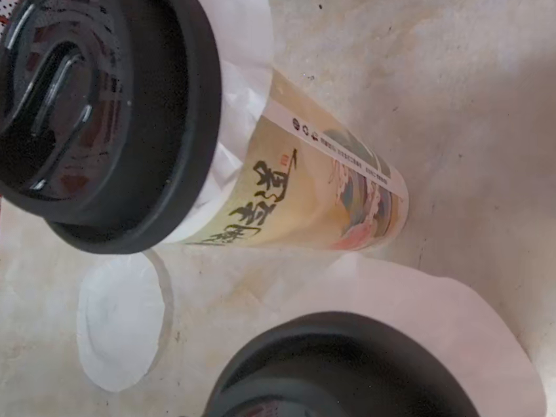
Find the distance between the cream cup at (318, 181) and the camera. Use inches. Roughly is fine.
around 8 in
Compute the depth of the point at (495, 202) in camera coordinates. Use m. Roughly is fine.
around 0.24 m
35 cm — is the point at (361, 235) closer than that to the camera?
yes
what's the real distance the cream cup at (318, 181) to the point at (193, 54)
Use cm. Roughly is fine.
around 8 cm
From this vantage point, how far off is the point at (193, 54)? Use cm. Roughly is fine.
around 14 cm
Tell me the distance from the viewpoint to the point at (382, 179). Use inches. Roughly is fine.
around 10 in
